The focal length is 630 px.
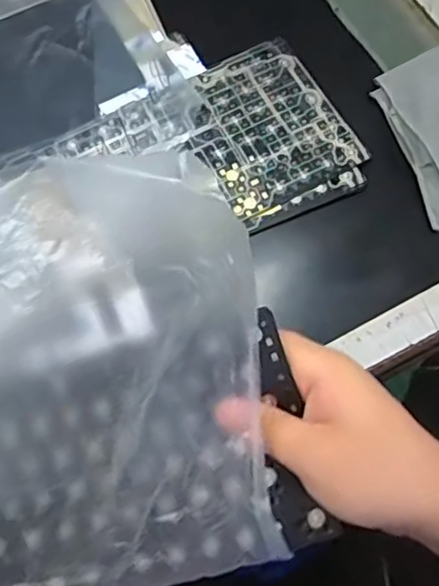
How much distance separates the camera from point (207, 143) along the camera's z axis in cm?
43.7

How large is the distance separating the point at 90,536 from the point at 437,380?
558mm

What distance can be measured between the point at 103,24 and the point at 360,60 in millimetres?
203

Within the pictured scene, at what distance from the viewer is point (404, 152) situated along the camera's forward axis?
0.428 m

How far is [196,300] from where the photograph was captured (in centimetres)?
31.6

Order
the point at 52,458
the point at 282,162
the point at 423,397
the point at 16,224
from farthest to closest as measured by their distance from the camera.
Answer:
the point at 423,397
the point at 282,162
the point at 52,458
the point at 16,224

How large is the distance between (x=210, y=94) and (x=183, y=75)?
1.00 inches

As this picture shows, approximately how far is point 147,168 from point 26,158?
0.589 feet

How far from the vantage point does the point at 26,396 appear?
365mm

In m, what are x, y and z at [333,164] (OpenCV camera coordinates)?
(0.079, -0.089, 0.425)

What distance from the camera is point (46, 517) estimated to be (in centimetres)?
35.2

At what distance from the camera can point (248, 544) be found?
0.333m

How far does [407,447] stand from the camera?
0.311 m

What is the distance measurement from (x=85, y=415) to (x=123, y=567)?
8.0cm

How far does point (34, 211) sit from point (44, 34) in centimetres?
23.9

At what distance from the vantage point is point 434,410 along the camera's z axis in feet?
2.602

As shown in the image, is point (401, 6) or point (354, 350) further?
point (401, 6)

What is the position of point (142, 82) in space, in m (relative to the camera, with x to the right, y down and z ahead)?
(-0.058, -0.156, 0.456)

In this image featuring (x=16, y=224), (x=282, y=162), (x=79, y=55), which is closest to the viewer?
(x=16, y=224)

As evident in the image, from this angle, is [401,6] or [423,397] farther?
[423,397]

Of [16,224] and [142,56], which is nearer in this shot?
[16,224]

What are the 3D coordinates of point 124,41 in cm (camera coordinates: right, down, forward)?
(-7.4, -19.4, 47.2)

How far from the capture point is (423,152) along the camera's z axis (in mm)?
423
